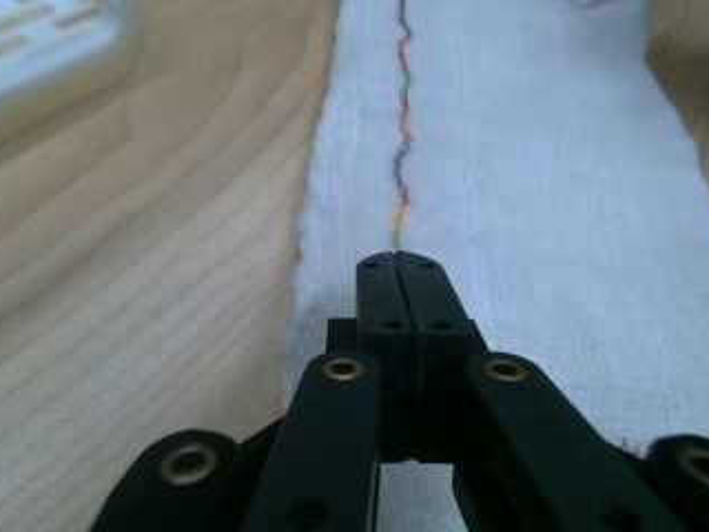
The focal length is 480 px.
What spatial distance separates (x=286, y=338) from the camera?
12.2 centimetres

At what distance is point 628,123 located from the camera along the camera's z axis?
207 mm

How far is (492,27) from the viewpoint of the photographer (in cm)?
22.3

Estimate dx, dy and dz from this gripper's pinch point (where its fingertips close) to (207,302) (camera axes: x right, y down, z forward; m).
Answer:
(-0.046, 0.002, 0.010)

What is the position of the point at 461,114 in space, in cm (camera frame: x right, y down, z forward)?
(4.1, -5.8, 18.5)

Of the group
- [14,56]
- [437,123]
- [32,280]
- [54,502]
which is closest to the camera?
[54,502]

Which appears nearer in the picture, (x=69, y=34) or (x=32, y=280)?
(x=32, y=280)

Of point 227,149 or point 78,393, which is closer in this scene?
point 78,393

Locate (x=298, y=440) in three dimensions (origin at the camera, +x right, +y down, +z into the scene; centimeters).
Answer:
(-0.7, 2.0, 5.6)

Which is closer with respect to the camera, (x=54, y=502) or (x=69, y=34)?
(x=54, y=502)

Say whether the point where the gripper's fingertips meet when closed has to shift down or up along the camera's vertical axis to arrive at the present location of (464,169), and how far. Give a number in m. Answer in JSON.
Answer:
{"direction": "up", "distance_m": 0.041}

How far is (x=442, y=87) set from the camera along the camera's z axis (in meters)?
0.19

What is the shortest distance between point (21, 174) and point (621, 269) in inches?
7.34

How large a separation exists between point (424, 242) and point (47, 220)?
10.1 centimetres

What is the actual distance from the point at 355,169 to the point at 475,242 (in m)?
0.05

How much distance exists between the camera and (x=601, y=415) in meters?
0.11

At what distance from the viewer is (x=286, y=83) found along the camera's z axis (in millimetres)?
176

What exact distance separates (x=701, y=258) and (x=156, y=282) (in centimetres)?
18.0

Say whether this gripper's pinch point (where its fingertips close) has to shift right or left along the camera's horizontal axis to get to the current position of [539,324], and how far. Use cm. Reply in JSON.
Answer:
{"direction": "right", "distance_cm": 3.8}

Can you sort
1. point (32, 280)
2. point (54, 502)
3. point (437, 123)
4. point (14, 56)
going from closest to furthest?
point (54, 502) < point (32, 280) < point (14, 56) < point (437, 123)

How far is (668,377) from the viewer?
119 mm

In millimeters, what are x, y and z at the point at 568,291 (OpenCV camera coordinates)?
(58, 7, 131)

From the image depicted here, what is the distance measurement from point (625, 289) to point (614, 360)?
0.159ft

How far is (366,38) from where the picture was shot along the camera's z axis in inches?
7.79

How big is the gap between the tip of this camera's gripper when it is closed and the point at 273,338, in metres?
0.03

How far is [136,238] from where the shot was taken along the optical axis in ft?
0.42

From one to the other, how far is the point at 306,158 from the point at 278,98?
0.096ft
